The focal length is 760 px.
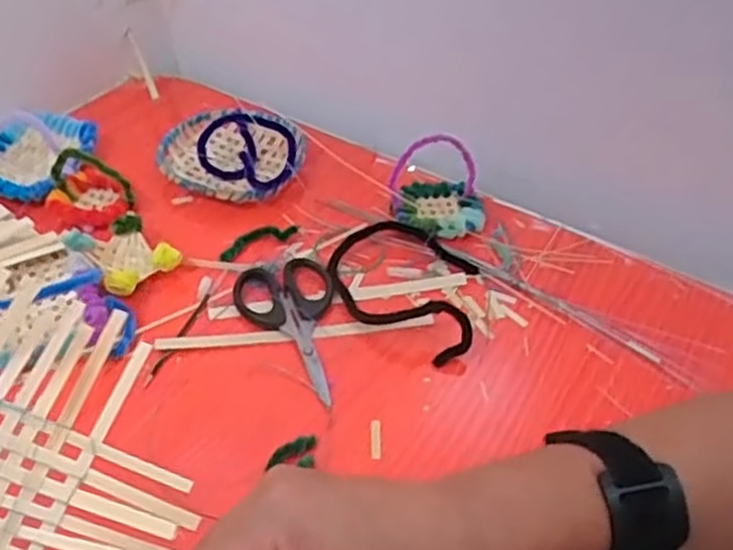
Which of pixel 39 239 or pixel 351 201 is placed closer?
pixel 39 239

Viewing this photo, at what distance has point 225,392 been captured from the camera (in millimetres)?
440

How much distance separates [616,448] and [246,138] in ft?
1.255

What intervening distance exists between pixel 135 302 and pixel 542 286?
0.270 metres

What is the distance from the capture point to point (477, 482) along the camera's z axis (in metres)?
0.316

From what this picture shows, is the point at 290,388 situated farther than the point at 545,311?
No

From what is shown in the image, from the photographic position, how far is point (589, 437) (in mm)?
351

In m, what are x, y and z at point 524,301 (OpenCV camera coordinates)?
(0.106, 0.018, 0.506)

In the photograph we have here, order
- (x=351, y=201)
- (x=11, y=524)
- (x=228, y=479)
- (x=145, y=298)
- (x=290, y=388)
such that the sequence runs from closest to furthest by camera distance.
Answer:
(x=11, y=524) < (x=228, y=479) < (x=290, y=388) < (x=145, y=298) < (x=351, y=201)

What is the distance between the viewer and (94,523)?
0.915ft

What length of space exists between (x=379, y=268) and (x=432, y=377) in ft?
0.315

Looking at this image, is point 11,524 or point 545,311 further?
point 545,311

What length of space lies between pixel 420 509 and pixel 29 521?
0.467 ft

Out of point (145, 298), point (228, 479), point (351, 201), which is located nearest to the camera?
point (228, 479)

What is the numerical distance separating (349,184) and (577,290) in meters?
0.190

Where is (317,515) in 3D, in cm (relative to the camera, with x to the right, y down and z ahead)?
(-1.8, 8.8, 27.9)

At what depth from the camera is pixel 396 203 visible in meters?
0.556

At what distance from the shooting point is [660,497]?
0.319 metres

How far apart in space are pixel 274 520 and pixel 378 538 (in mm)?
38

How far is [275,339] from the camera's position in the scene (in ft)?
1.543

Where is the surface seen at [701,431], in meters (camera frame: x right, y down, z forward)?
(0.157, 0.073, 0.351)

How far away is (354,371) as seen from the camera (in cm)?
45.9

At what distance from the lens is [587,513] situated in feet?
1.013
